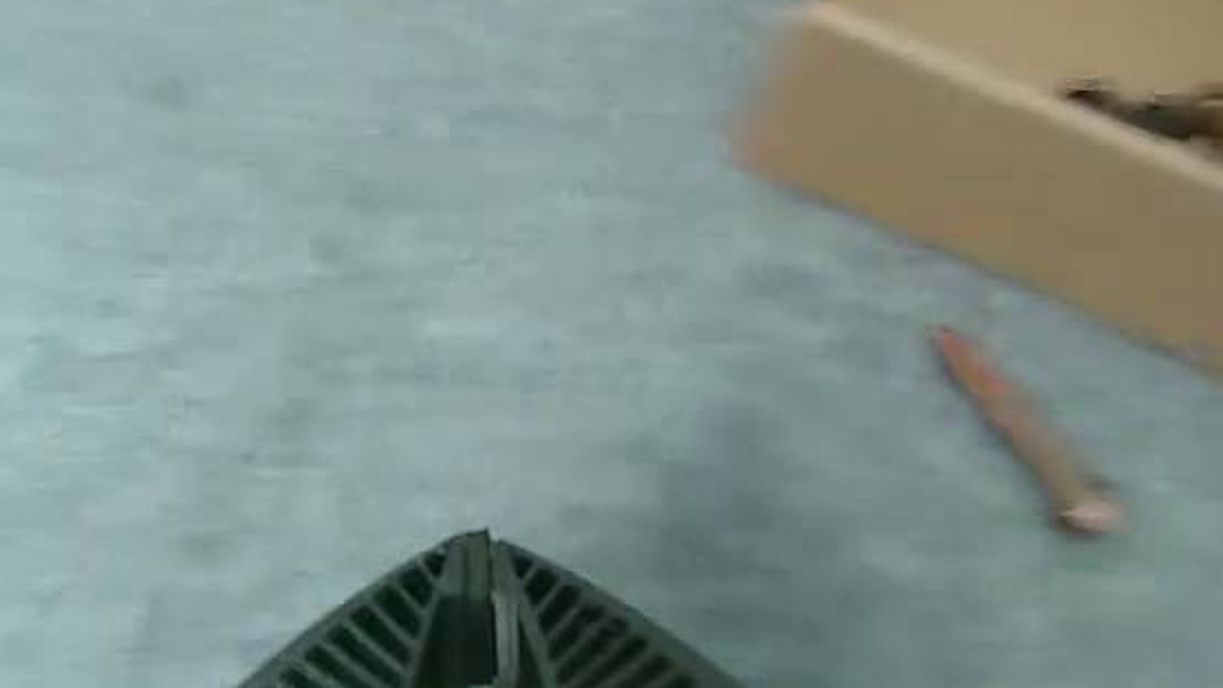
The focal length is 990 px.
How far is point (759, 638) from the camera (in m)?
0.268
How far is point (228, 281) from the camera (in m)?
0.294
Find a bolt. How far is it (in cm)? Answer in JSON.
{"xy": [1019, 433], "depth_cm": 30.0}
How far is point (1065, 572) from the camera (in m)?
0.287
